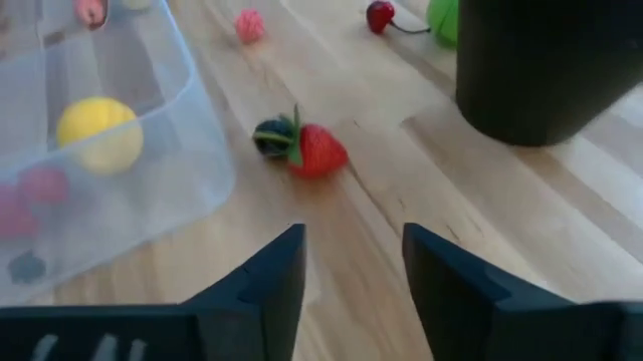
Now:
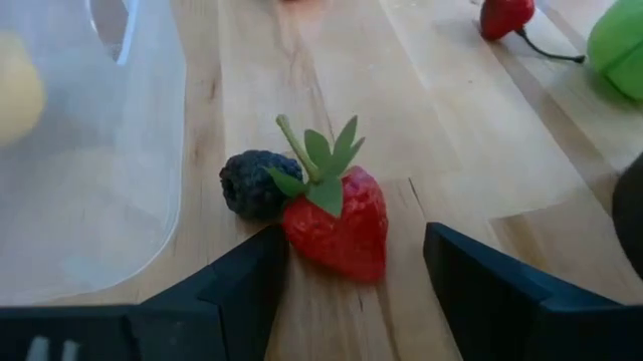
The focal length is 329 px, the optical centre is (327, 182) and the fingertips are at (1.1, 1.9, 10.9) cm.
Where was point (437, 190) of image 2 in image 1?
[367, 119]
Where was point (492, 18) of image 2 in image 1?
[374, 19]
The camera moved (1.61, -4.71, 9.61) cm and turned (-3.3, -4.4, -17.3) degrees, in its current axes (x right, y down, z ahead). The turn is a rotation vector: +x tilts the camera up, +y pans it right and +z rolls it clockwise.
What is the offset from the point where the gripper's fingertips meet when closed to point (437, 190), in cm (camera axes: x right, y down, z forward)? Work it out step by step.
Match in image 1: (367, 119)
Lens distortion: small
Without the rotation = (367, 119) rotated by (3.3, 4.4, 17.3) degrees = (414, 117)
Shift in y = 117 - 190 = -73 px
Pixels from centre = 117 - 182 = -65 px
Depth = (focal length · move down - pixels from centre · move ahead) / shift = (329 · (-4.71) - (-65) · 9.61) / (-73) = (-1549.59 - (-624.65)) / (-73) = -924.94 / (-73) = 12.7 cm
Right of the camera = (x - centre x) · depth / focal length = (437 - 327) · 12.7 / 329 = 4.2 cm
Down from the camera = (y - centre y) · depth / focal length = (190 - 182) · 12.7 / 329 = 0.3 cm
Offset = (right, down, depth) - fingertips = (4.2, 0.3, 12.7) - (1.1, 1.9, 10.9) = (3.1, -1.6, 1.8) cm
Between the fingers? no
